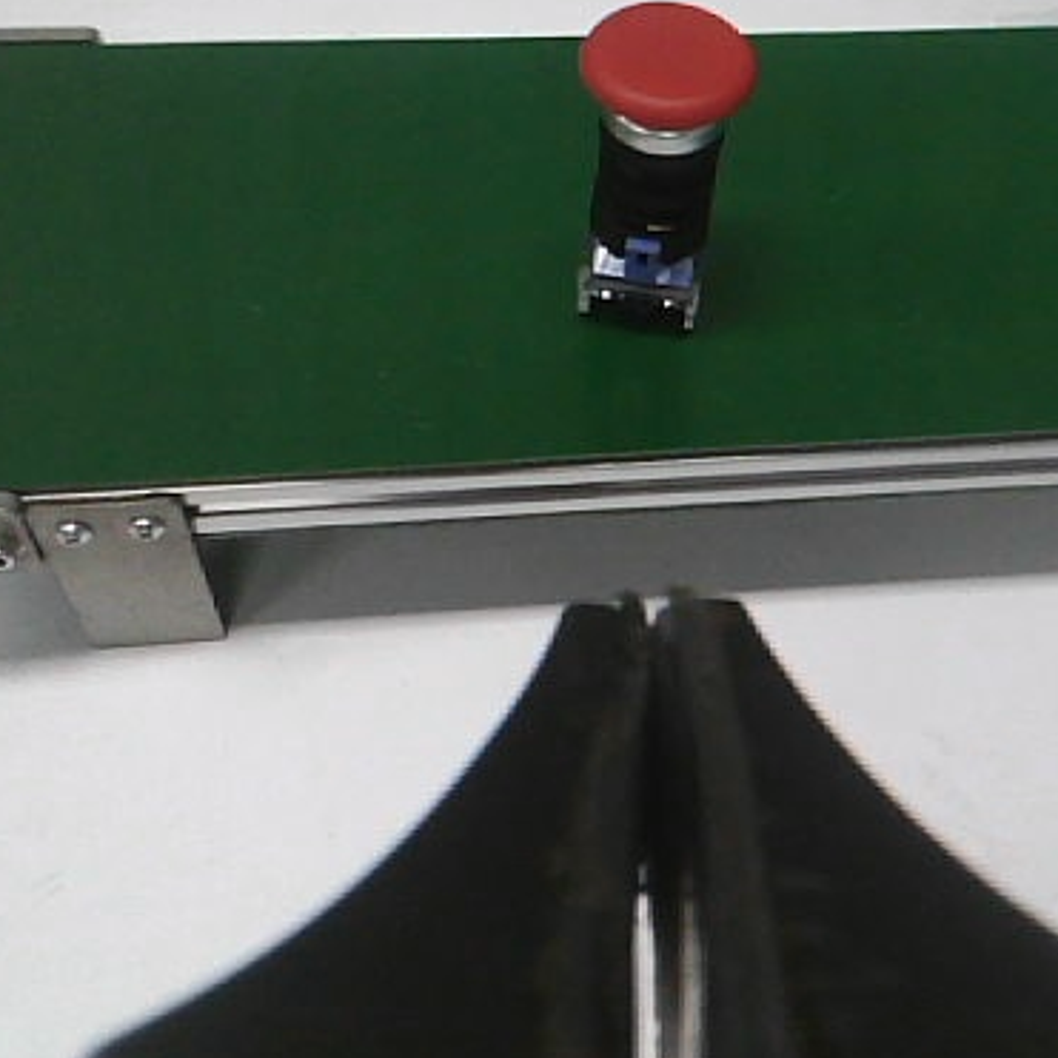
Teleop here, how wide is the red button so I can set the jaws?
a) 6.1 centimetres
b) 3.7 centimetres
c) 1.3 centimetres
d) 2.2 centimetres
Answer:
b
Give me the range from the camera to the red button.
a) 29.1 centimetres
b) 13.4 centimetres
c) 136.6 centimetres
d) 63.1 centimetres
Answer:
a
